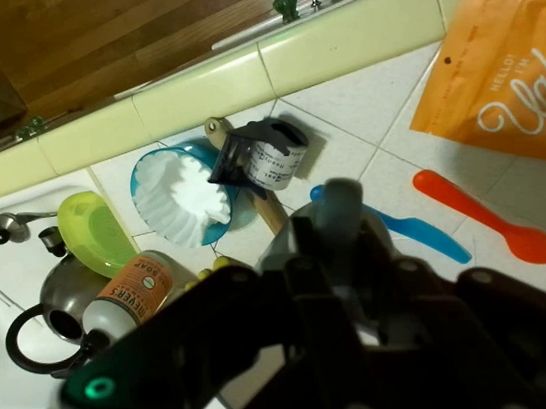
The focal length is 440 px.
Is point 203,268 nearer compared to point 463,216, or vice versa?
point 463,216

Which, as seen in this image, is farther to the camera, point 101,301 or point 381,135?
point 101,301

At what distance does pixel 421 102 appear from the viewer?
1.308 feet

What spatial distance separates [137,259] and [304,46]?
0.333 metres

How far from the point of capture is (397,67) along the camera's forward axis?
15.54 inches

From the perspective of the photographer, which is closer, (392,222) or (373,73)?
(373,73)

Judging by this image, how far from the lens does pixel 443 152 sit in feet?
1.381

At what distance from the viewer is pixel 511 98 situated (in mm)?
367

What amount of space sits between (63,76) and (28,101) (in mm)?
223

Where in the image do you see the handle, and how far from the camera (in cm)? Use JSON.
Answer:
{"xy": [341, 204], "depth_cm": 15.3}

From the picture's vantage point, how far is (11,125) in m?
1.680

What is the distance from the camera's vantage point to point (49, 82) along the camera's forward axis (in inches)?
63.83

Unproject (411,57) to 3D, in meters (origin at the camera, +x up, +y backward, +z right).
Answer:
(0.127, -0.387, 0.118)

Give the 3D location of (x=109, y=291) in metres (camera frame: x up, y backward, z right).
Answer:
(-0.101, -0.507, -0.191)

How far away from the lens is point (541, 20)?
1.069ft

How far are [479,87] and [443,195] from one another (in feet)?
0.355

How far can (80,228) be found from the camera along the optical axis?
2.433ft

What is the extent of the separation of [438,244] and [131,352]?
1.393 ft
